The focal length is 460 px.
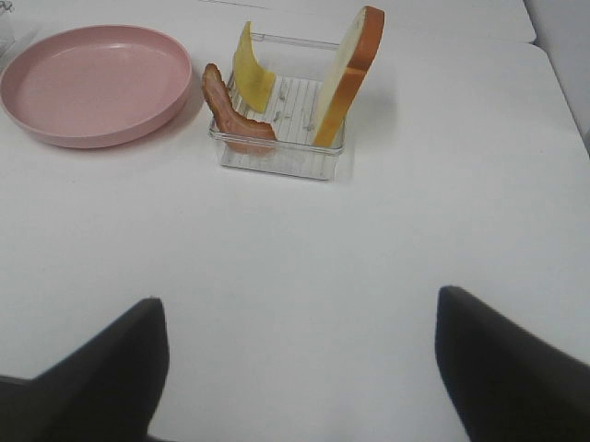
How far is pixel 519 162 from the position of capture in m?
0.51

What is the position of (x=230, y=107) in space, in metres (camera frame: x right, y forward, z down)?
(-0.066, 0.464, -0.098)

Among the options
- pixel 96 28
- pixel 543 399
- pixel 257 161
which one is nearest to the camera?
pixel 543 399

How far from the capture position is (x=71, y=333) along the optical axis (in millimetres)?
357

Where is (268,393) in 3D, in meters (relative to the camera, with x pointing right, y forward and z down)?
(-0.019, 0.337, 0.138)

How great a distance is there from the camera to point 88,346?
0.300ft

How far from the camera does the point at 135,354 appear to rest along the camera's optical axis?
3.83 inches

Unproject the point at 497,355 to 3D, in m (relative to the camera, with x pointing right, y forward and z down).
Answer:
(0.039, 0.089, 0.029)

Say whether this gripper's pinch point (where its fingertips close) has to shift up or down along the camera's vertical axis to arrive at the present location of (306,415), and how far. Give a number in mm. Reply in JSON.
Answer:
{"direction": "down", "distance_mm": 118}

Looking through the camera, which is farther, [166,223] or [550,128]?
[550,128]

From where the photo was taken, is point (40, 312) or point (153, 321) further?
point (40, 312)

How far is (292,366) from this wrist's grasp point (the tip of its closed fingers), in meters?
0.25

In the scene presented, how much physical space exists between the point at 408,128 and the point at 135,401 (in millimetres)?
486

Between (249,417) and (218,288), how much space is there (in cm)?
10.6

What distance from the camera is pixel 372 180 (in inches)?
18.86

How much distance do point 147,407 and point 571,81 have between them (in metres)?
0.64

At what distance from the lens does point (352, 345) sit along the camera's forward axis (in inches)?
14.30

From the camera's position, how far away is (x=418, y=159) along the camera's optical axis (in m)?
0.50

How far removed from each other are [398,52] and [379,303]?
38.9 cm

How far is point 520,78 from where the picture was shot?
1.998ft

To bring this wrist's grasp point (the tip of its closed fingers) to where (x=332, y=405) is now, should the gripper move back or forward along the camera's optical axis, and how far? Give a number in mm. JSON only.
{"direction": "forward", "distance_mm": 213}

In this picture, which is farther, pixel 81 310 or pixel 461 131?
pixel 461 131

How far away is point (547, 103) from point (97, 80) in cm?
54.8

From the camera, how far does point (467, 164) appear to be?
502 mm

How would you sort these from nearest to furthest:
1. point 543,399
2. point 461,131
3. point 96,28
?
point 543,399 < point 461,131 < point 96,28

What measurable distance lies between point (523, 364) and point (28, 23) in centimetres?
72.7

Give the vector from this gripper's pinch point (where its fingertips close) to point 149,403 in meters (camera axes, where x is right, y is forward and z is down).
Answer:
(-0.033, -0.015, 0.014)
